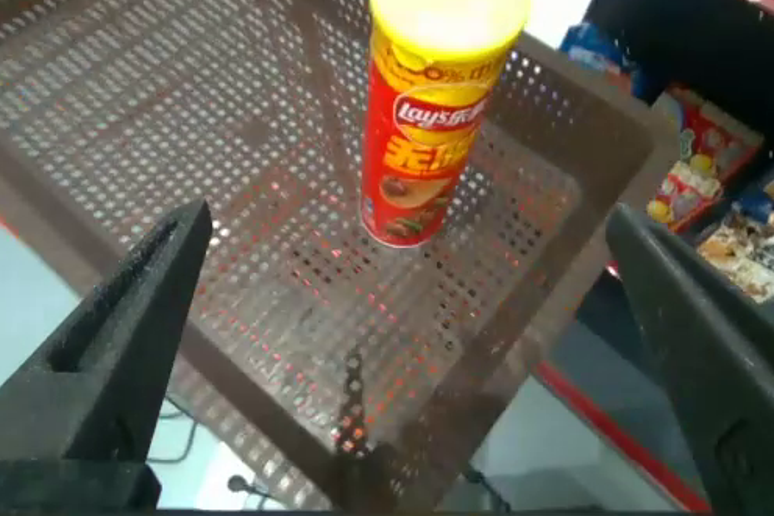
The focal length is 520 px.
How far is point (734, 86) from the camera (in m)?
0.70
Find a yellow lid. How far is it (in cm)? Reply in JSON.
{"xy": [450, 5], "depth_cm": 23.3}
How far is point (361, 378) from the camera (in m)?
0.37
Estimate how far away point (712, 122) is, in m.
0.73
